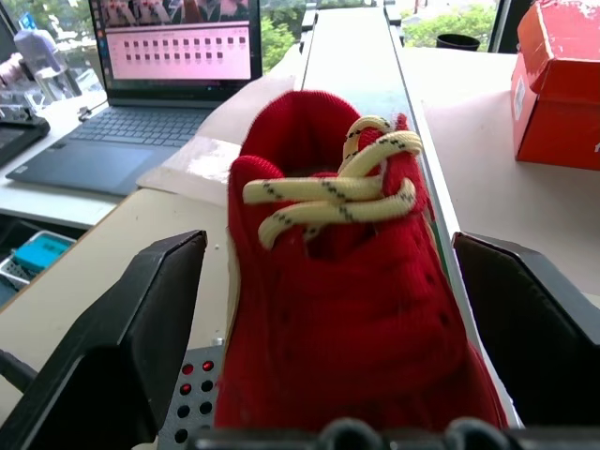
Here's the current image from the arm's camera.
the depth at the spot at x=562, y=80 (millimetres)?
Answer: 256 millimetres from the camera.
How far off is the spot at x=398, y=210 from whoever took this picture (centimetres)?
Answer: I'd say 8.3 centimetres.
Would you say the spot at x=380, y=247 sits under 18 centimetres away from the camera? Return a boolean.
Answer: True
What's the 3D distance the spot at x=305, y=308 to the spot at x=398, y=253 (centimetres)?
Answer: Looks like 2.4 centimetres.
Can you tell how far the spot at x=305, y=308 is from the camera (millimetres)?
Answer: I'd say 79 millimetres.
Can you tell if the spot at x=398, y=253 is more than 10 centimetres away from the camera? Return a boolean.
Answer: False
